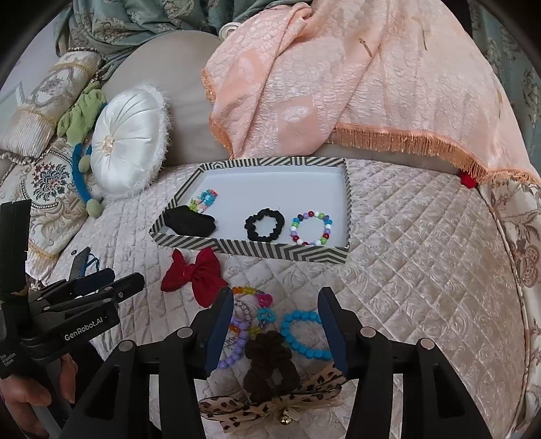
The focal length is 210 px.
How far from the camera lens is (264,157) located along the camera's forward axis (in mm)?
485

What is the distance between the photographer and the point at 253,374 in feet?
0.57

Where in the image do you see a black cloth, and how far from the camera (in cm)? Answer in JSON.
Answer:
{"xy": [191, 221], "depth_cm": 33.7}

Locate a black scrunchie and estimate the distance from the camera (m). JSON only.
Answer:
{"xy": [264, 224], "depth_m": 0.336}

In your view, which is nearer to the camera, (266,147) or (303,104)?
(303,104)

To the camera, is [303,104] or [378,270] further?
[303,104]

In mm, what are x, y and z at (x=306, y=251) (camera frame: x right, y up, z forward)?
(43, -15, 260)

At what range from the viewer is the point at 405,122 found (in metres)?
0.32

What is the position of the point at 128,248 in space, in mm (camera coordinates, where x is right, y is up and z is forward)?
(-310, -18, 373)

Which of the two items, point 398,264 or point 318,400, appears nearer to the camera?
point 318,400

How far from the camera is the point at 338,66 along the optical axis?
0.31 metres

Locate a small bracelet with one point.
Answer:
(205, 199)

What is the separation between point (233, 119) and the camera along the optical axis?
44.9 centimetres

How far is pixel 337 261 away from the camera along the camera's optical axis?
264mm

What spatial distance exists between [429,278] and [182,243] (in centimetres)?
37.8

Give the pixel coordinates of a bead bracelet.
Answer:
(312, 227)

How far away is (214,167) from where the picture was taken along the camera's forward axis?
0.47m

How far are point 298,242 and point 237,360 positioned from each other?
177 millimetres

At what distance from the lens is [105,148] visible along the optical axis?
465mm

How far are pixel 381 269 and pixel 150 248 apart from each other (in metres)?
0.40

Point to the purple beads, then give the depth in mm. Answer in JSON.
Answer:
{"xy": [236, 350], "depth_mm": 198}

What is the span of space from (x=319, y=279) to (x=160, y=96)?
0.65 meters
